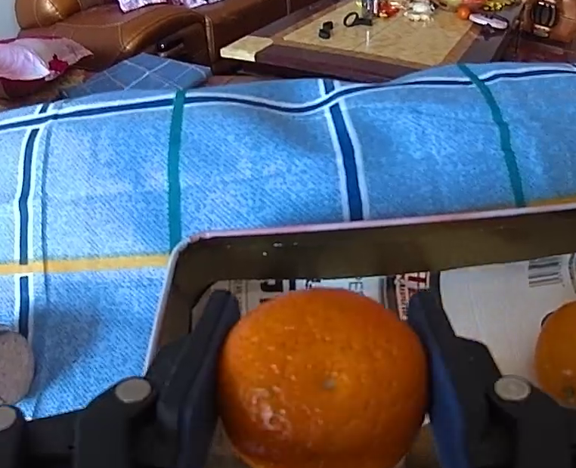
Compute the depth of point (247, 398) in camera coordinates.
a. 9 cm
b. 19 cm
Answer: a
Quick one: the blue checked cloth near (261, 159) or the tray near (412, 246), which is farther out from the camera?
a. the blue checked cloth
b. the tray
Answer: a
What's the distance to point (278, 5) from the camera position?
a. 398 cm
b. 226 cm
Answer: b
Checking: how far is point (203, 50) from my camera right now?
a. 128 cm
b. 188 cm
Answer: b
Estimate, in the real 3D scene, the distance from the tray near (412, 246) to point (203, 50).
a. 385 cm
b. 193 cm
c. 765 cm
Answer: b
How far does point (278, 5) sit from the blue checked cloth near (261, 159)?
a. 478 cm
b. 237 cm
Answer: b
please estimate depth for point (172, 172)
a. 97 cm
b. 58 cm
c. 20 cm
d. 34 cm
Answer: c
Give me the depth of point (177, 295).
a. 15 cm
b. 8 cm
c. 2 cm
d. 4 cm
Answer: a
